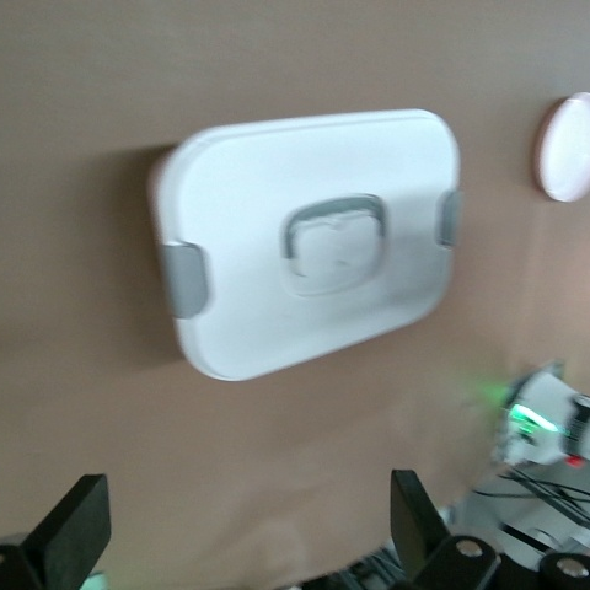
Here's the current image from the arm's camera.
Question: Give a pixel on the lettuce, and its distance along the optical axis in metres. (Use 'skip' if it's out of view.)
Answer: skip

Question: Homework: in the wrist camera image, how far above or below the gripper axis is the box seen at <310, 240>? Use a full sentence. (Use 'skip' if it's out of view.)
Answer: In the end effector frame, the vertical misalignment between the approach axis and the box seen at <310, 240> is 0.093 m up.

